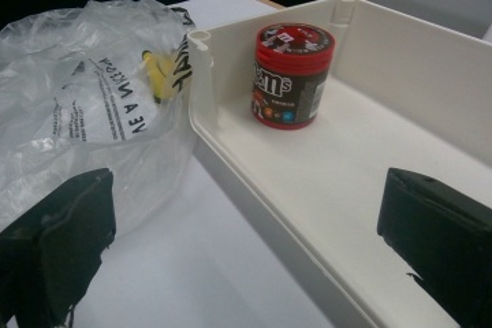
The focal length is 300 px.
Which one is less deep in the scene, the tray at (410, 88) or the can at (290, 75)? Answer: the can
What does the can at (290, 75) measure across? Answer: 6 cm
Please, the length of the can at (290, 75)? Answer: 9 cm
